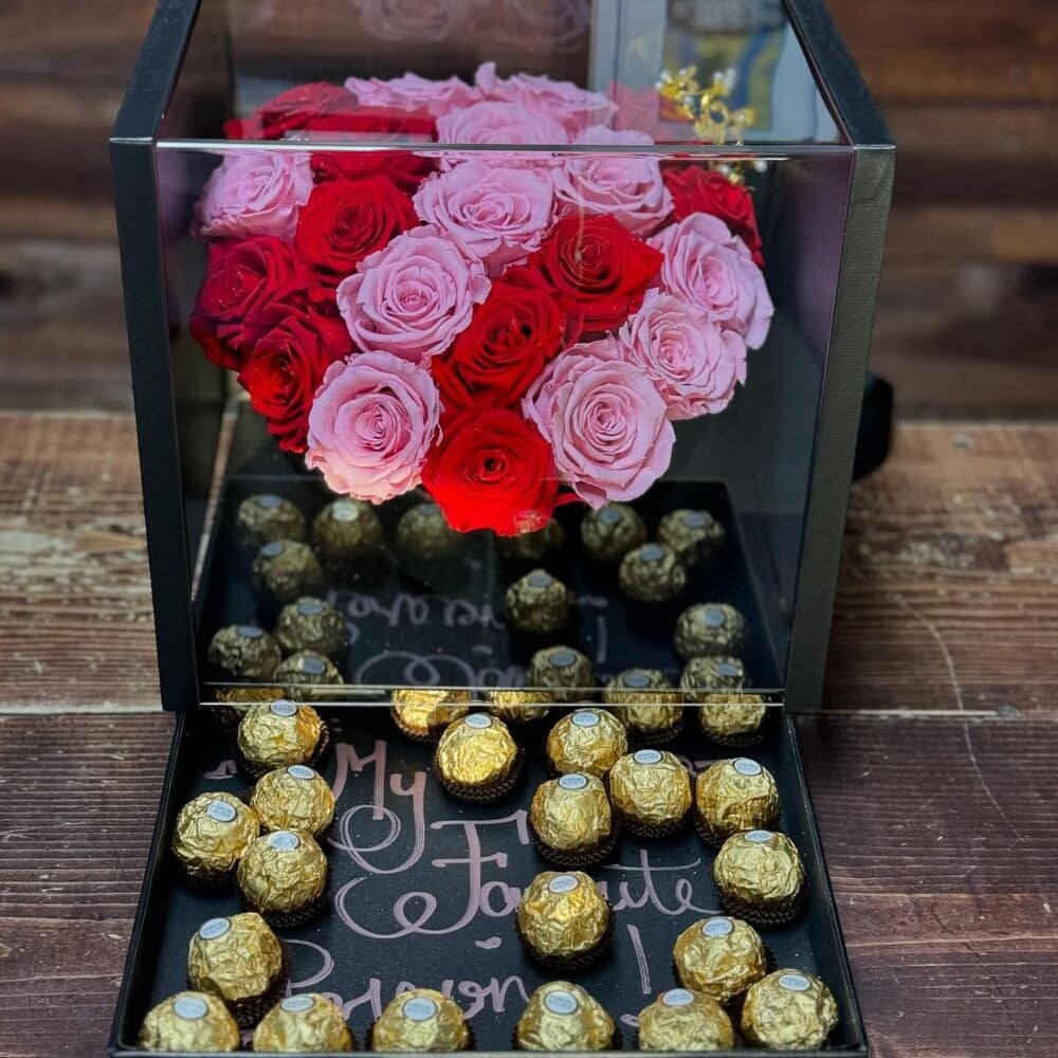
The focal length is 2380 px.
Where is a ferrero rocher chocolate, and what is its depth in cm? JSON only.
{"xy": [236, 964], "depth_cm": 80.1}
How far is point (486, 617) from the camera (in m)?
0.97
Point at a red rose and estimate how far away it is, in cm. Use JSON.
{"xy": [292, 371], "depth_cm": 86.8}
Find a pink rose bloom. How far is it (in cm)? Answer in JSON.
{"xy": [602, 422], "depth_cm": 86.7}
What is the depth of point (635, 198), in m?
0.85
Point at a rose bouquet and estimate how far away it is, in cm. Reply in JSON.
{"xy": [478, 292], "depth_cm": 85.5}
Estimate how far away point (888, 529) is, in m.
1.07
